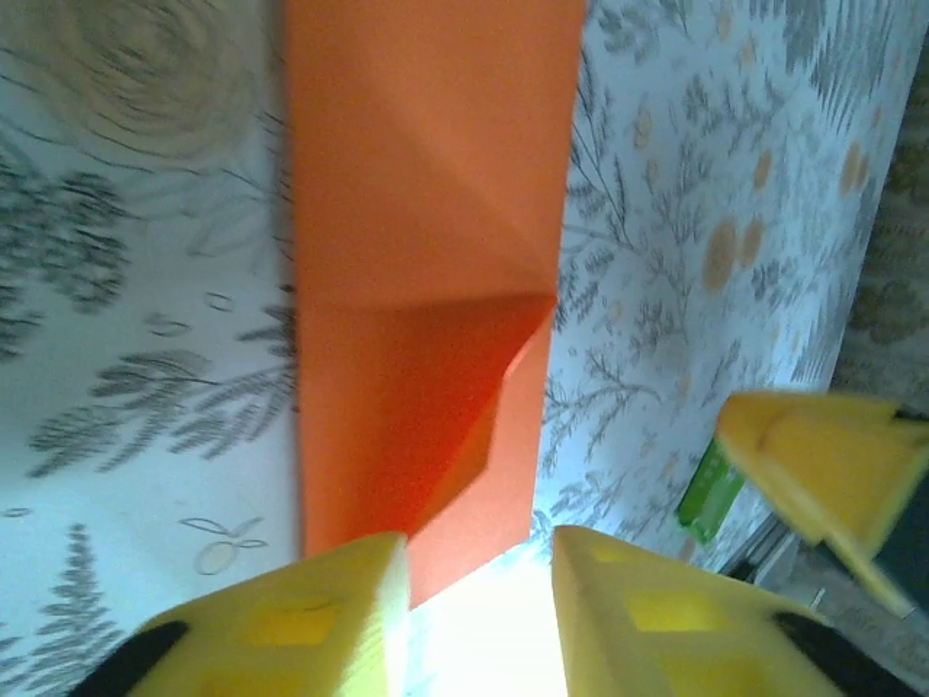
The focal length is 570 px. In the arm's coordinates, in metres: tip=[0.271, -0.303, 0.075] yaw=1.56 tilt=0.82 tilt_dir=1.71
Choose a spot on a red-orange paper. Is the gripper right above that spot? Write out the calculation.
Red-orange paper: pixel (430, 105)
Going straight down, the gripper lands at: (298, 443)
Error right in the picture ≈ 0.040 m
Error up in the picture ≈ 0.073 m
Picture right, in the arm's axes = (cos(yaw), sin(yaw)) = (cos(1.56), sin(1.56)) = (0.011, 1.000)
Picture up, in the arm's axes = (-sin(yaw), cos(yaw)) = (-1.000, 0.011)
Move = error right × picture right + error up × picture up = 0.040 × (0.011, 1.000) + 0.073 × (-1.000, 0.011) = (-0.073, 0.041) m
Target = tip + move = (0.271, -0.303) + (-0.073, 0.041) = (0.198, -0.262) m
Distance to move = √((-0.073)² + 0.041²) = 0.084 m
Lined up (within 0.02 m)? 0.084 ≥ 0.02, so no
